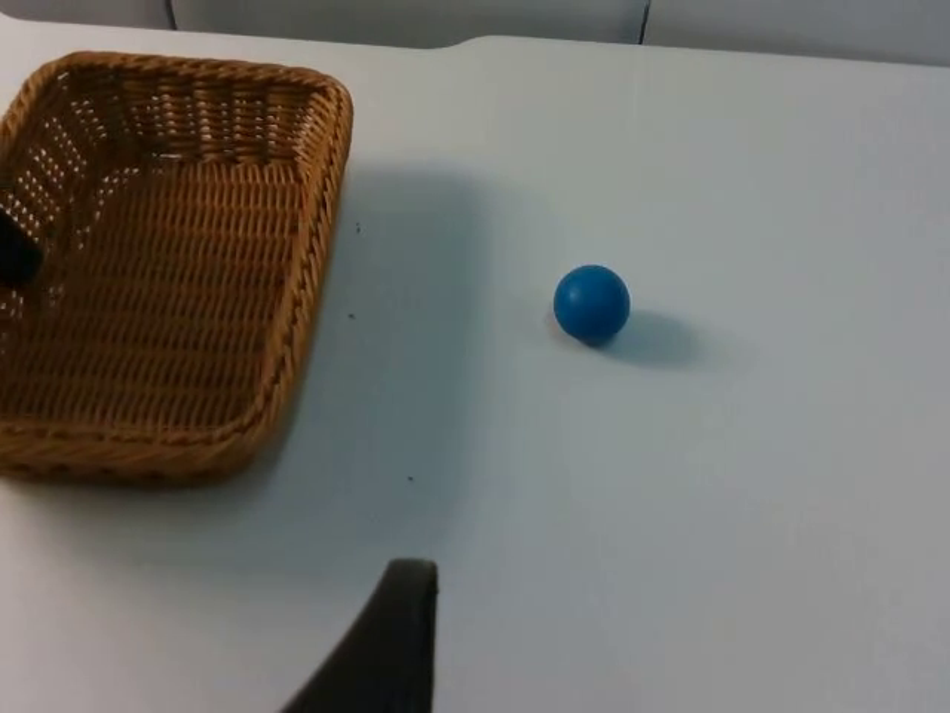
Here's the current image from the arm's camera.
The depth of the ball is 48.7 cm.
The ball is approximately 4.2 cm in width.
